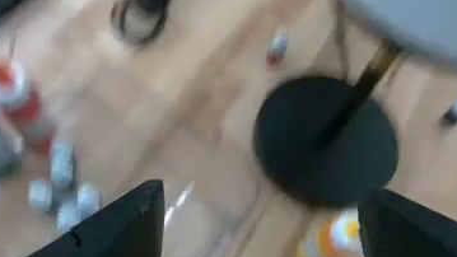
Camera view: the red-and-white bottle at <14, 94> left or right of the gripper? Tell me briefly. Answer: Confirmed: left.
Report the distance the red-and-white bottle at <14, 94> lies ahead of the fingertips along the gripper's heading. Answer in mm. Roughly is fine. Tell me briefly. Answer: 210 millimetres ahead.
